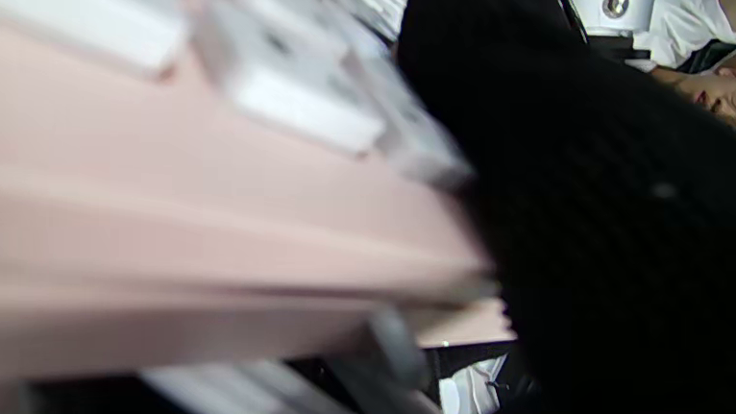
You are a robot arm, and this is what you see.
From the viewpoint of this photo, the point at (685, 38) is 39.8 inches away.
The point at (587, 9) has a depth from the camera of 9.3 inches.
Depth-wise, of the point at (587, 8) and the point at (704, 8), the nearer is the point at (587, 8).
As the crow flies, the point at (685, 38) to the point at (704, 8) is 2.4 inches.
